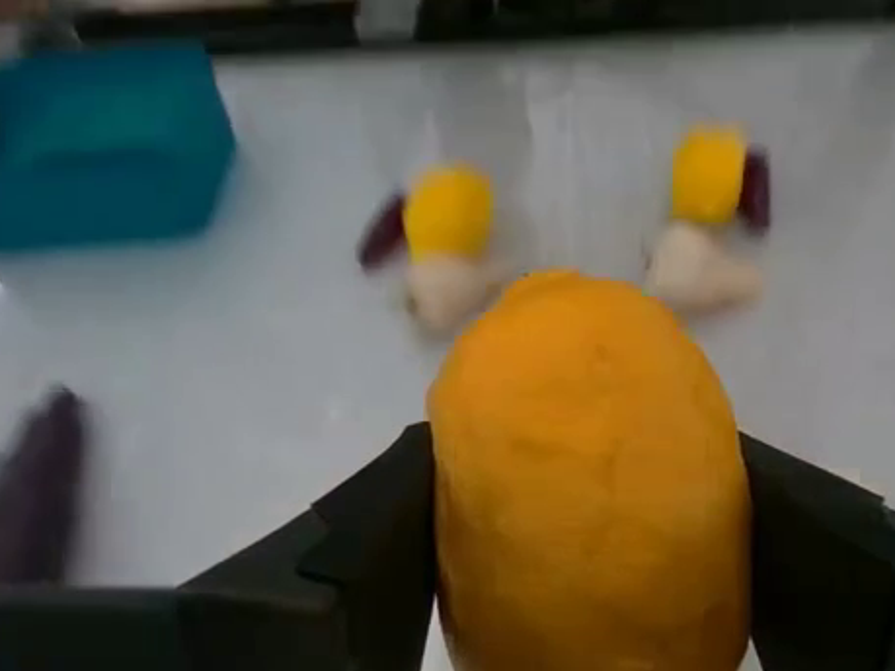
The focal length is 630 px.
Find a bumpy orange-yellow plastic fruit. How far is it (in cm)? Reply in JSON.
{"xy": [591, 500], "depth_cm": 7.9}
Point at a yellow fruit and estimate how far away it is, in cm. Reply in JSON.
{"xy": [449, 196], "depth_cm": 36.1}
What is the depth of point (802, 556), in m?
0.08
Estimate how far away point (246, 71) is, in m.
0.53
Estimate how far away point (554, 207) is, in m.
0.41
